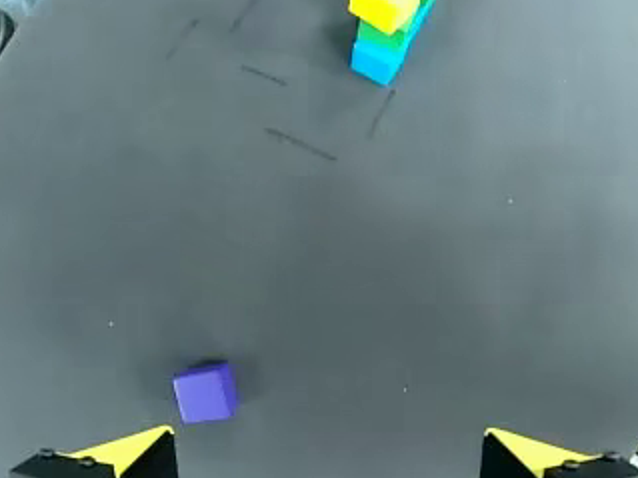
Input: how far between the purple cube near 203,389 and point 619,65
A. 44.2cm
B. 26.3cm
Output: A
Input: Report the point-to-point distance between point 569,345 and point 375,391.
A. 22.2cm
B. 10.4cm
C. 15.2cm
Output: C
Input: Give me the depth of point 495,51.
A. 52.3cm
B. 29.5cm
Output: B
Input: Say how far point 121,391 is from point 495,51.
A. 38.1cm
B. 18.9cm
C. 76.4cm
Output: A
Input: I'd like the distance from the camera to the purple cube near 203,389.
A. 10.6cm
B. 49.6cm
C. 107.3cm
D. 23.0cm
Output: D
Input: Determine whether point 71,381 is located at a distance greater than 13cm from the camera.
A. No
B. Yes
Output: B
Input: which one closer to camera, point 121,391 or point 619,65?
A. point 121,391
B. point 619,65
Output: A
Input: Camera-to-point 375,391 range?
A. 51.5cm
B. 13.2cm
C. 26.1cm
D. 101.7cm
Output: C
